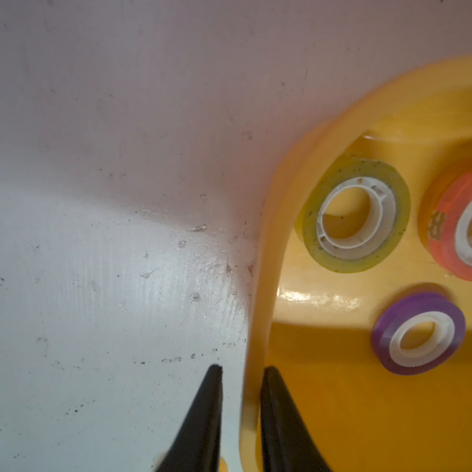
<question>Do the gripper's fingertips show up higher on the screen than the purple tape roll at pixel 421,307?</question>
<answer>no</answer>
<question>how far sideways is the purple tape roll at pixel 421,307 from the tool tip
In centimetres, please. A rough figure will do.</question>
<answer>10 cm to the right</answer>
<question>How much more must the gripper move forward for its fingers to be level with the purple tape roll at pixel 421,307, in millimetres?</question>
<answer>55 mm</answer>
